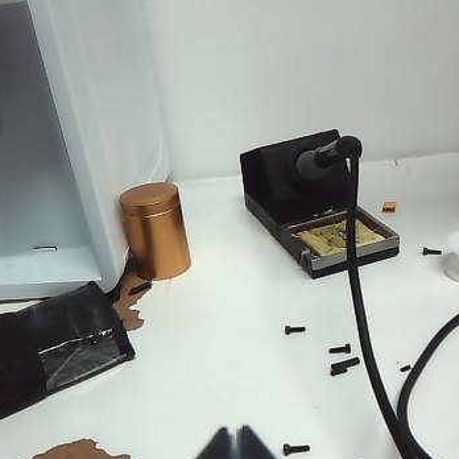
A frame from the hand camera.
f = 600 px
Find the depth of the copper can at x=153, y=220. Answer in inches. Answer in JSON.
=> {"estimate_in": 17.6}
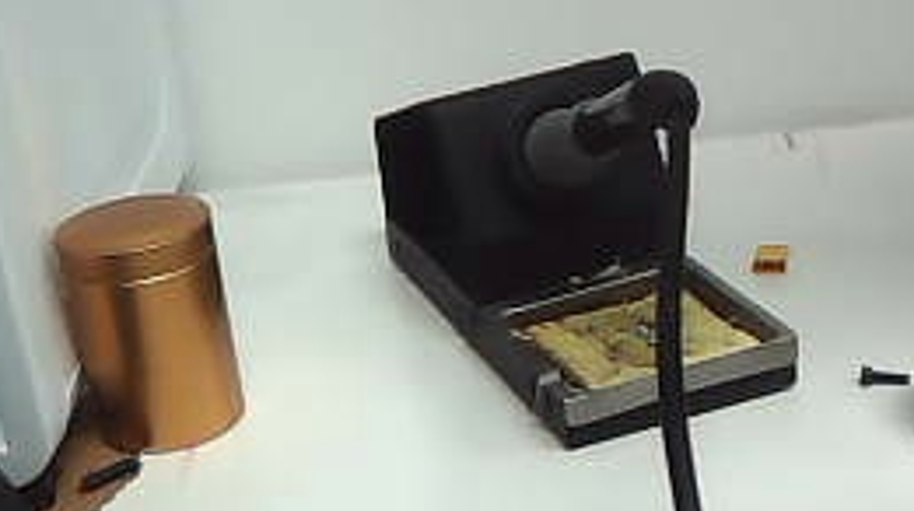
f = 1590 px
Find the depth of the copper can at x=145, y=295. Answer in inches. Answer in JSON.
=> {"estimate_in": 17.6}
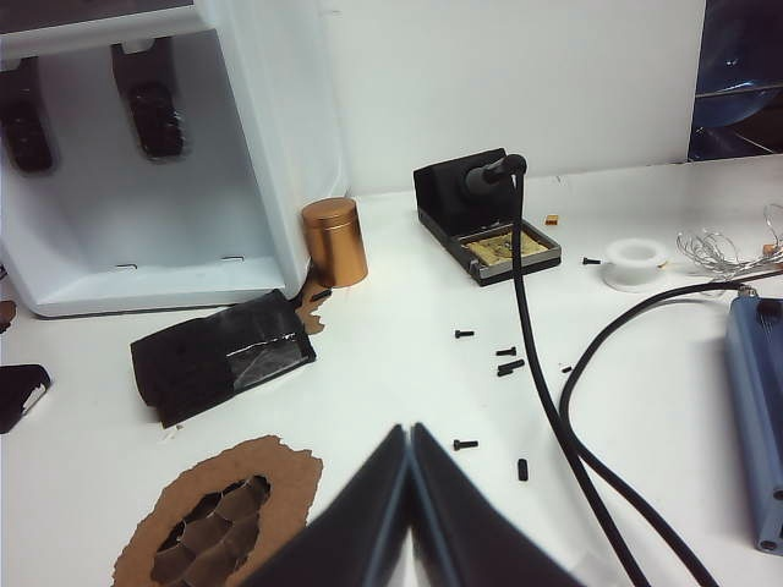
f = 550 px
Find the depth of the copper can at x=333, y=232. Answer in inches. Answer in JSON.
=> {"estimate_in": 17.6}
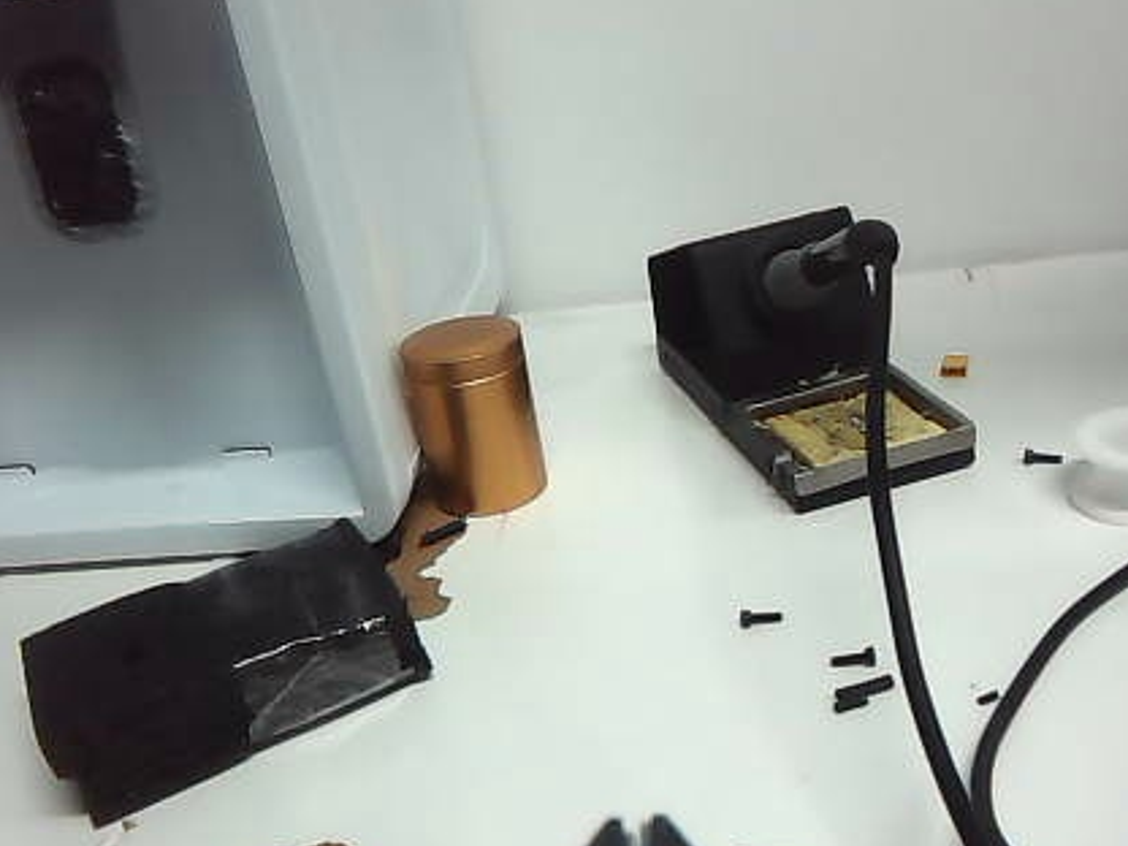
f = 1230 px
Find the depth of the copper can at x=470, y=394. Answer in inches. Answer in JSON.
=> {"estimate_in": 17.6}
